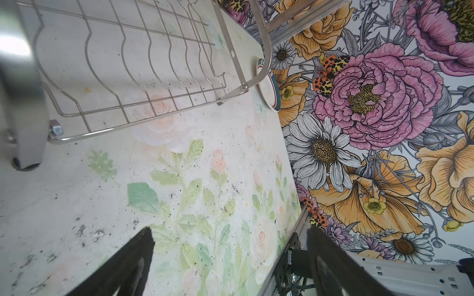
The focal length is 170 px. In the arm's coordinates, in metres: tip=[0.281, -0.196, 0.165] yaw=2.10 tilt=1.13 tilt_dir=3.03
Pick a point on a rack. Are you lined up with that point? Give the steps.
Rack: at (119, 45)
Spot straight below the gripper: (120, 222)
Error right in the picture ≈ -0.044 m
Error up in the picture ≈ 0.214 m
Picture right, in the arm's axes = (cos(yaw), sin(yaw)) = (cos(2.10), sin(2.10)) = (-0.505, 0.863)
Picture up, in the arm's axes = (-sin(yaw), cos(yaw)) = (-0.863, -0.505)
Move = error right × picture right + error up × picture up = -0.044 × (-0.505, 0.863) + 0.214 × (-0.863, -0.505) = (-0.162, -0.146) m
New position = tip + move = (0.281, -0.196) + (-0.162, -0.146) = (0.119, -0.342) m
Distance to move = √((-0.162)² + (-0.146)²) = 0.218 m
Lined up (within 0.02 m)? 0.218 ≥ 0.02, so no
